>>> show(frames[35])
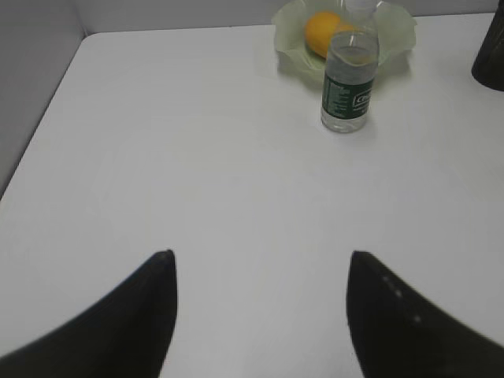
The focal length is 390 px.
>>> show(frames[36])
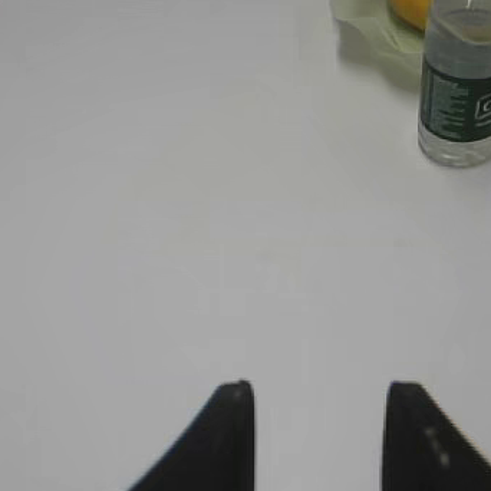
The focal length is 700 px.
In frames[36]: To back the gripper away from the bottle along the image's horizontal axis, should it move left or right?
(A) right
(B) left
(B)
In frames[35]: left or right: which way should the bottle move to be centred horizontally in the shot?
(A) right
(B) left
(B)
